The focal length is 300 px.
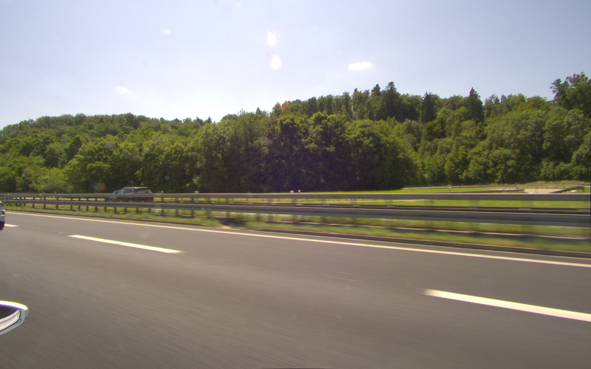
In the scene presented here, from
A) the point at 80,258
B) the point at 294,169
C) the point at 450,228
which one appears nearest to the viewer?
the point at 80,258

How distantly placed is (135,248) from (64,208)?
22.6 m

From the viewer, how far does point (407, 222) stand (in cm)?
1102

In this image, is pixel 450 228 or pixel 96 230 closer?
pixel 450 228

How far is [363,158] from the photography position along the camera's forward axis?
55.4m

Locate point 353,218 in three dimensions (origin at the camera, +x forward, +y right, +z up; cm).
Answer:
(1151, 219, -105)

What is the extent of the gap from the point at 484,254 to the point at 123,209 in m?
21.5

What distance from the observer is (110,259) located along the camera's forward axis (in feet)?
22.8

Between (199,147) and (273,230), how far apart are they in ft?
171

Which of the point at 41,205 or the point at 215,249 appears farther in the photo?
the point at 41,205

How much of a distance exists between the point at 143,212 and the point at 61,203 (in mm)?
10725

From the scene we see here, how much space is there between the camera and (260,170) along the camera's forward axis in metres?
54.8

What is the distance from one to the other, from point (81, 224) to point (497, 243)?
17100 mm

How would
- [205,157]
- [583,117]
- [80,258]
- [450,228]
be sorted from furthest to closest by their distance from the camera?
[583,117], [205,157], [450,228], [80,258]

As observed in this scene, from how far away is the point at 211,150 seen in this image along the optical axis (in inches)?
2271

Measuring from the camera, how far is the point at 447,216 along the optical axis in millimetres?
9531

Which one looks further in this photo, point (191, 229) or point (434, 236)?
point (191, 229)

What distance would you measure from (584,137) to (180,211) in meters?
101

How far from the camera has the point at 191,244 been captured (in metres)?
8.80

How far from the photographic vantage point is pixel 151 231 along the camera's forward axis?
473 inches

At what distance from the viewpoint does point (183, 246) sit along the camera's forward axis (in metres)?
8.54

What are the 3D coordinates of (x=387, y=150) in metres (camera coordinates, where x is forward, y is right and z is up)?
(58.44, 17.64, 7.36)

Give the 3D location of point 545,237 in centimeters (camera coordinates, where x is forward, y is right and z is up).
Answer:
(858, 711, -131)
